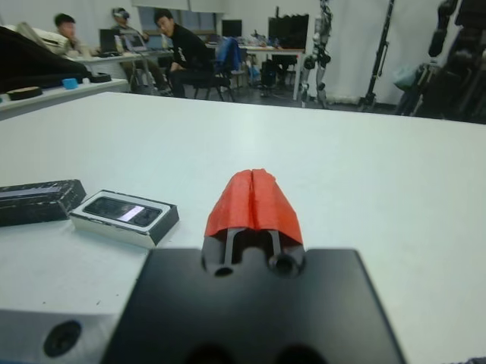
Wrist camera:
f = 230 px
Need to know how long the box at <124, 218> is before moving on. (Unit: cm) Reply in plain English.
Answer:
10.7 cm or so.
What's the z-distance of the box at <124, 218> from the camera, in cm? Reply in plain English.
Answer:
Roughly 23.4 cm from the viewpoint.
